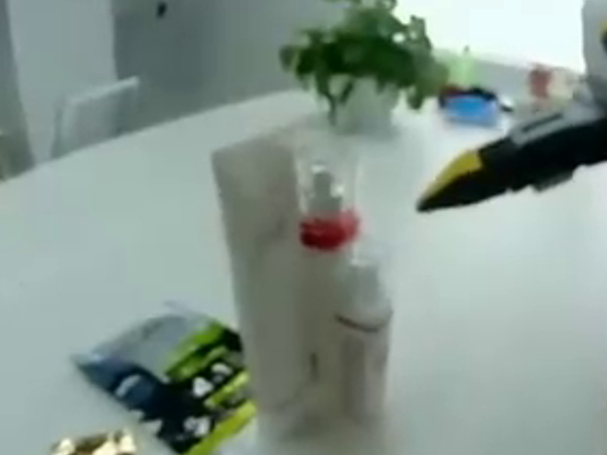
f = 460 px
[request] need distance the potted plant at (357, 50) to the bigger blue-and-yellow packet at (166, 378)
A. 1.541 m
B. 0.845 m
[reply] B
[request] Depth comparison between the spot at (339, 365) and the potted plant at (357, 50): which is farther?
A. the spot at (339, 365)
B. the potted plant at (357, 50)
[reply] B
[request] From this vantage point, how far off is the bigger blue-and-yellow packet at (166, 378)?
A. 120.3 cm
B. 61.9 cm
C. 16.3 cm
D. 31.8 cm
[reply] D
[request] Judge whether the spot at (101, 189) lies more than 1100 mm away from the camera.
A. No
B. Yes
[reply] A
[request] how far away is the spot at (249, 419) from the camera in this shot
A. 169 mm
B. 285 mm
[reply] B
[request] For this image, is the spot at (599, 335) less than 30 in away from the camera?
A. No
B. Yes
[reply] B
